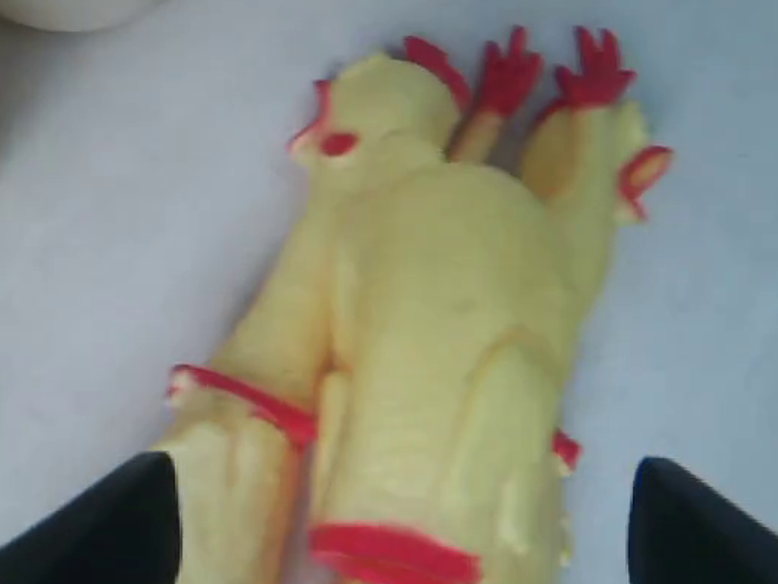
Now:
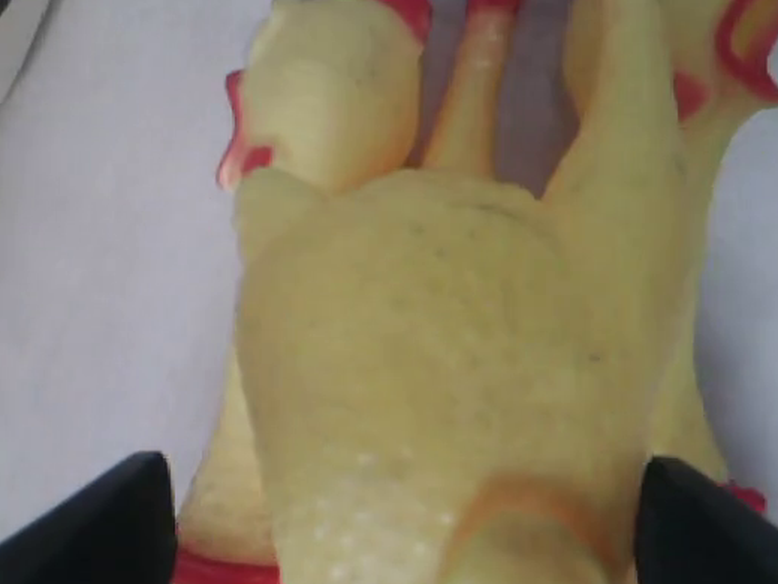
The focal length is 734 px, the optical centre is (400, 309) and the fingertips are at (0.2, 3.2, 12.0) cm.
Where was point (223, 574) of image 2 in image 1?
[264, 397]
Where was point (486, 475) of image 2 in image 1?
[515, 322]
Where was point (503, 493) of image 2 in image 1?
[521, 333]
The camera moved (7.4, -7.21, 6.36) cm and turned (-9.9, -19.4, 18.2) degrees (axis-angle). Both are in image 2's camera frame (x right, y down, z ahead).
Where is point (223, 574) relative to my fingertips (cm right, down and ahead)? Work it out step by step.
Match in image 1: (264, 397)
Lens distortion: small
Without the rotation = (264, 397) rotated by (9.9, 19.4, -18.2) degrees = (525, 269)
Disparity in y = 269 - 574 = -305 px
Pixels from centre = 269 - 309 = -40 px
Depth = (focal length * move down - pixels from centre * move ahead) / disparity = (734 * (-7.21) - (-40) * 6.36) / (-305) = (-5292.14 - (-254.4)) / (-305) = -5037.74 / (-305) = 16.5 cm
Right of the camera = (x - centre x) * depth / focal length = (223 - 400) * 16.5 / 734 = -4.0 cm
Down from the camera = (y - centre y) * depth / focal length = (574 - 309) * 16.5 / 734 = 6.0 cm
Offset = (right, down, depth) - fingertips = (-4.0, 6.0, 16.5) - (0.2, 3.2, 12.0) = (-4.2, 2.8, 4.5) cm
Between the fingers? no
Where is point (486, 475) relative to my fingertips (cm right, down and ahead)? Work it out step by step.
Match in image 1: (515, 322)
Lens distortion: small
Without the rotation = (515, 322) rotated by (9.9, 19.4, -18.2) degrees = (772, 104)
Disparity in y = 104 - 475 = -371 px
Pixels from centre = 104 - 309 = -205 px
Depth = (focal length * move down - pixels from centre * move ahead) / disparity = (734 * (-7.21) - (-205) * 6.36) / (-371) = (-5292.14 - (-1303.8)) / (-371) = -3988.34 / (-371) = 10.8 cm
Right of the camera = (x - centre x) * depth / focal length = (486 - 400) * 10.8 / 734 = 1.3 cm
Down from the camera = (y - centre y) * depth / focal length = (475 - 309) * 10.8 / 734 = 2.4 cm
Offset = (right, down, depth) - fingertips = (1.3, 2.4, 10.8) - (0.2, 3.2, 12.0) = (1.1, -0.8, -1.2) cm
Between the fingers? maybe
